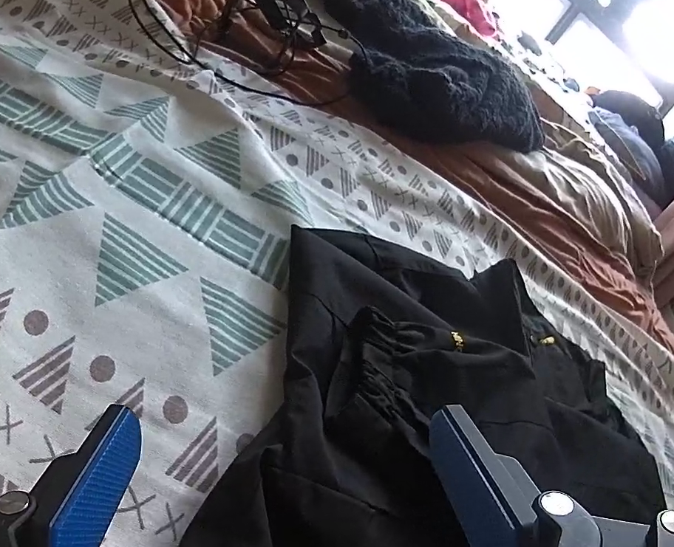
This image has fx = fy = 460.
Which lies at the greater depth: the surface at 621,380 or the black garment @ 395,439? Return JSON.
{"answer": "surface at 621,380"}
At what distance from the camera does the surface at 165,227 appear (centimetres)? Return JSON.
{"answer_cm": 30.4}
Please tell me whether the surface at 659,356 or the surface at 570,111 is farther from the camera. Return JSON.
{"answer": "surface at 570,111"}
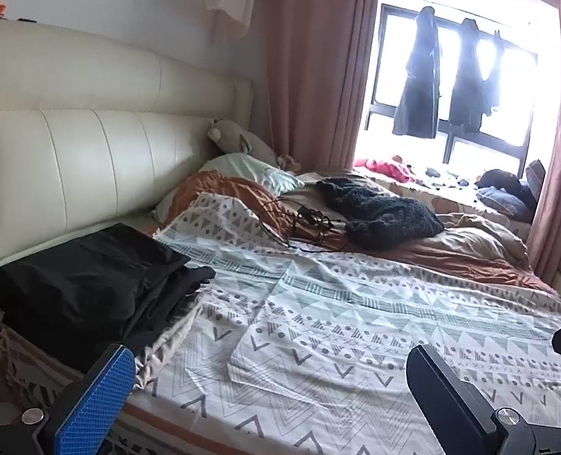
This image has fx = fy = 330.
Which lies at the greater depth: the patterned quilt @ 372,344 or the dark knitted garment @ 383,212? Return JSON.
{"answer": "dark knitted garment"}
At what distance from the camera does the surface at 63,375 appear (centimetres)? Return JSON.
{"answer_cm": 37.5}
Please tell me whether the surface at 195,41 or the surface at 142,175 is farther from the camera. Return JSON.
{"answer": "surface at 195,41"}
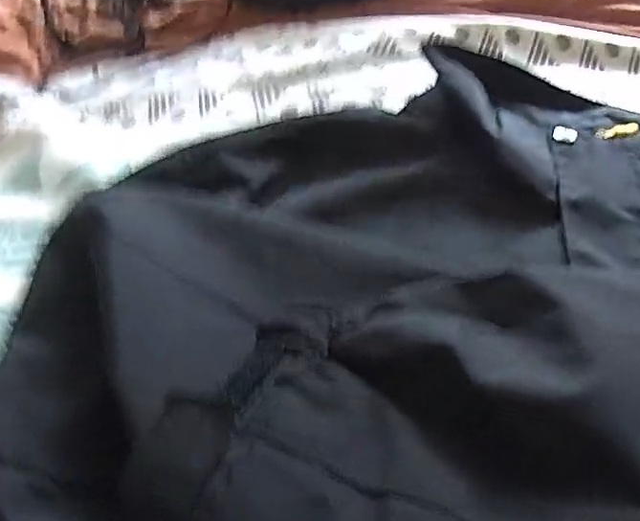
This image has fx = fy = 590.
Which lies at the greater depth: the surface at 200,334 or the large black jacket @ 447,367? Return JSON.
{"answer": "surface at 200,334"}
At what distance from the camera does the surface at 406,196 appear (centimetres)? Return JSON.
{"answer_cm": 29.2}
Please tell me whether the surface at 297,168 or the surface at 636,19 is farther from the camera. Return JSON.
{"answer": "surface at 636,19"}
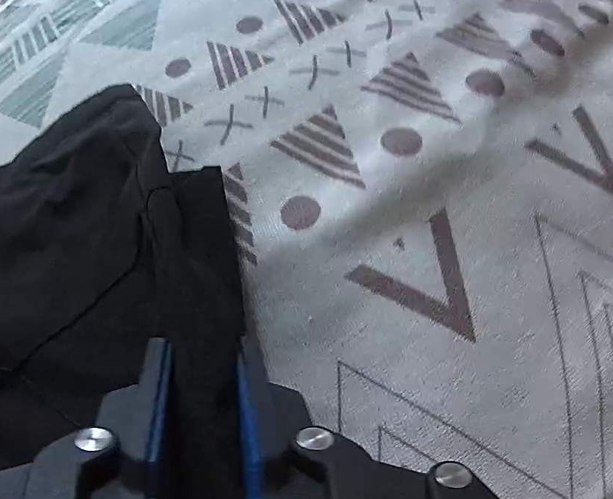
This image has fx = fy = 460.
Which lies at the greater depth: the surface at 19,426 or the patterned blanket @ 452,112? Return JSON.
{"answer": "patterned blanket @ 452,112"}
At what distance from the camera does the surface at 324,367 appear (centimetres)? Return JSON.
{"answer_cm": 13.2}
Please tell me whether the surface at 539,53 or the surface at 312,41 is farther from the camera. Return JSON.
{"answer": "surface at 312,41"}
